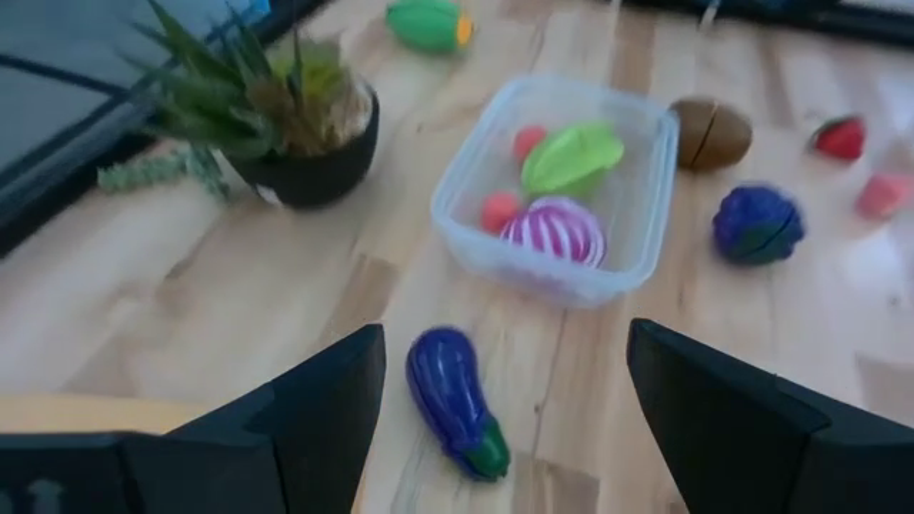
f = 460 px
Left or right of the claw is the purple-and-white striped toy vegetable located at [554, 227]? right
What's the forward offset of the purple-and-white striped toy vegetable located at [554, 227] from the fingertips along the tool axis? about 14.9 centimetres
